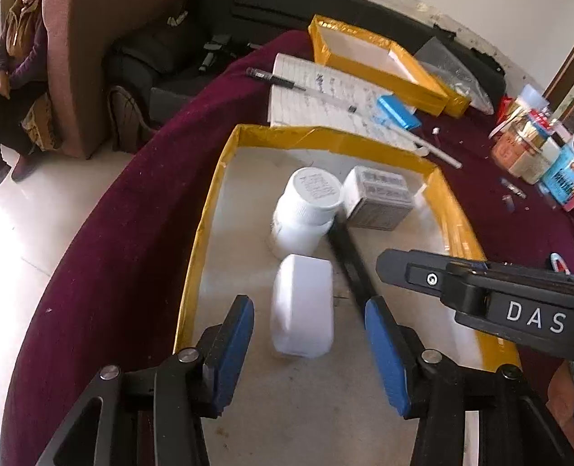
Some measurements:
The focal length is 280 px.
the surface at [225, 24] / the surface at [122, 158] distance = 84.7 cm
the surface at [189, 373] / the surface at [105, 398] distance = 2.9 cm
the surface at [106, 331] / the surface at [298, 110] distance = 26.9 cm
camera range to the surface at [122, 158] = 110.8 cm
depth to the surface at [225, 24] = 110.7 cm
farther target (the surface at [105, 398], the surface at [451, 37]) = The surface at [451, 37]
the surface at [298, 110] depth from viewpoint = 28.1 cm
the surface at [189, 373] camera depth = 7.2 cm
